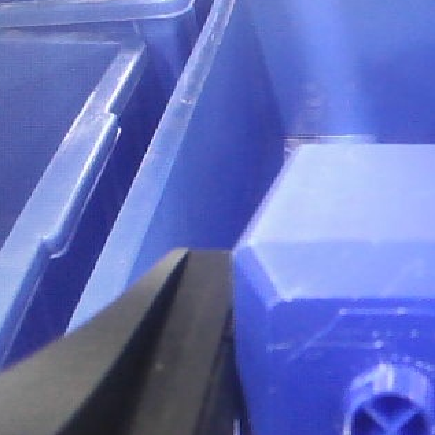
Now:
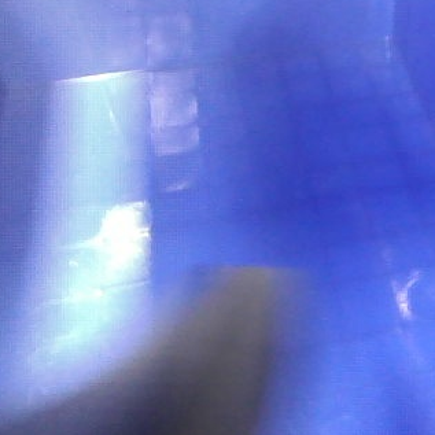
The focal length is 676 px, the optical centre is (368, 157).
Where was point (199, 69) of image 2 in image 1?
[415, 138]
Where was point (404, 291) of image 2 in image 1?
out of view
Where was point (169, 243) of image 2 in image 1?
hidden
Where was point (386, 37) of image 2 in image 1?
out of view
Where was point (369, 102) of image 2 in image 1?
out of view
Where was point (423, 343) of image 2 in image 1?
out of view
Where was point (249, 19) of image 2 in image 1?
out of view
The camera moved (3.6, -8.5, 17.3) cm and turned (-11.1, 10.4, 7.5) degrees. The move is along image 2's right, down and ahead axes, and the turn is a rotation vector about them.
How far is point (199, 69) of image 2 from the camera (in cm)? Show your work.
In image 1: (415, 138)
Lens distortion: small
With the camera's turn undone = (415, 138) rotated by (11.1, -10.4, -7.5) degrees = (280, 6)
Disparity in x = 280 - 199 = 81 px
Pixels from centre = 280 - 368 = -88 px
Depth = (focal length · move right - pixels from centre · move ahead) / disparity = (676 · 3.6 - (-88) · 17.3) / 81 = (2433.6 - (-1522.4)) / 81 = 3956 / 81 = 48.8 cm
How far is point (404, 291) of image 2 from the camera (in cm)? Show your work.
In image 1: out of view, so can't triangulate
Depth by eye ≈ 36.6 cm
